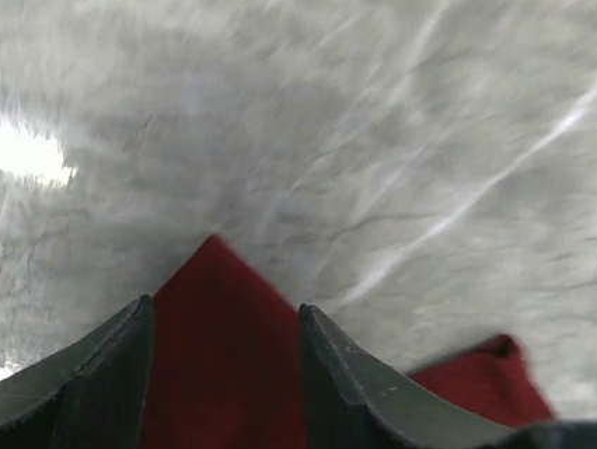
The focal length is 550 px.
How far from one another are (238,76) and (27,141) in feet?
0.21

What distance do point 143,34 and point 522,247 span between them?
0.15 m

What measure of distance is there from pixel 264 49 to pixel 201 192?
0.05 meters

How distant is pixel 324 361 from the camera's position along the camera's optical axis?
0.329 ft

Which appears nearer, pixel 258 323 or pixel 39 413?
pixel 39 413

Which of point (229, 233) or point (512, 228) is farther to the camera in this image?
point (512, 228)

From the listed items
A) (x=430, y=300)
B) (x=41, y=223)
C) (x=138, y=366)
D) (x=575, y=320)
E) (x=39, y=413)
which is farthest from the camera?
(x=575, y=320)

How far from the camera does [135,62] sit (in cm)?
15.4

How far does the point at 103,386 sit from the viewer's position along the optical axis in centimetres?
9.4

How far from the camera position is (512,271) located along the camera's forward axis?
204mm

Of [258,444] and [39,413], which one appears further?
[258,444]

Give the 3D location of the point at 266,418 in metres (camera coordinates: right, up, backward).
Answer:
(-0.011, -0.065, -0.180)

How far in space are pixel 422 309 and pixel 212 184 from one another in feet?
0.28

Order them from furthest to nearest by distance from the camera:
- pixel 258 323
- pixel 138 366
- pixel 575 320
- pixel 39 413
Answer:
pixel 575 320 > pixel 258 323 > pixel 138 366 > pixel 39 413

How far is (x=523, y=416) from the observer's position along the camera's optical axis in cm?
20.8

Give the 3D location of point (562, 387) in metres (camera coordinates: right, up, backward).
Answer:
(0.102, -0.063, -0.219)

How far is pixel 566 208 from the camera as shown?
208 mm

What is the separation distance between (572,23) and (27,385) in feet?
0.66

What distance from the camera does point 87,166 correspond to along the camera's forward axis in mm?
153

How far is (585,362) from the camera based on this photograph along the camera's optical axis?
220 mm

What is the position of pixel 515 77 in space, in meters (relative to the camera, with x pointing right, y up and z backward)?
(0.072, 0.049, -0.194)

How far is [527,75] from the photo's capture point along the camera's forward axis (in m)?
0.20
